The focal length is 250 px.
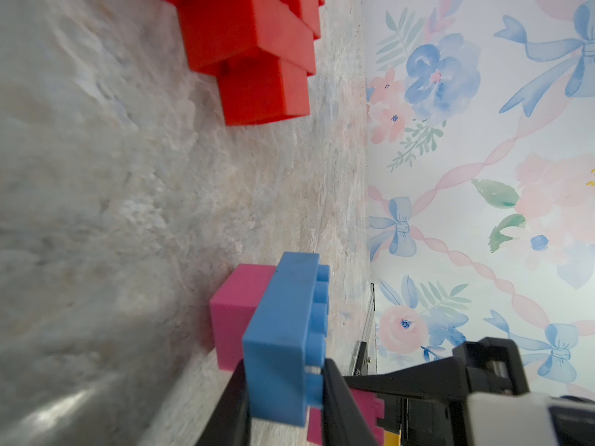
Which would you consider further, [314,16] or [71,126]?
[314,16]

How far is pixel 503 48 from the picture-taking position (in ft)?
1.597

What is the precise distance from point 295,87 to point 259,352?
9.9 cm

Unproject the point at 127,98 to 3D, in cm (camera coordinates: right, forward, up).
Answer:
(-5.0, 7.2, 3.4)

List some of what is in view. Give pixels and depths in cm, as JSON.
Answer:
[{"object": "longer blue studded brick", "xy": [283, 331], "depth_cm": 7.4}]

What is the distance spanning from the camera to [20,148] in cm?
5.1

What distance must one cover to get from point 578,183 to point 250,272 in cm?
66.9

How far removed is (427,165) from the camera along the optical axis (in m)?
0.561

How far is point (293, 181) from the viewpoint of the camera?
18.4 centimetres

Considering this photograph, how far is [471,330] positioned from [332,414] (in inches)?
26.96

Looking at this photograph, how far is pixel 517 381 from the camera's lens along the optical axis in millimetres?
138

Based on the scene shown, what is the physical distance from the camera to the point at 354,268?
406mm

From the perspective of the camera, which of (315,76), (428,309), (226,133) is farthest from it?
(428,309)

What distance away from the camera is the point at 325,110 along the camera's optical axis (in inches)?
10.15

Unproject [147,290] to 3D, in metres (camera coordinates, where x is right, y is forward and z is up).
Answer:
(-0.049, 0.078, -0.020)

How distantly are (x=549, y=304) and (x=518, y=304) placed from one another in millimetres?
50

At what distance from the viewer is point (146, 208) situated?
0.078 meters

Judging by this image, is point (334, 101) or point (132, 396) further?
point (334, 101)
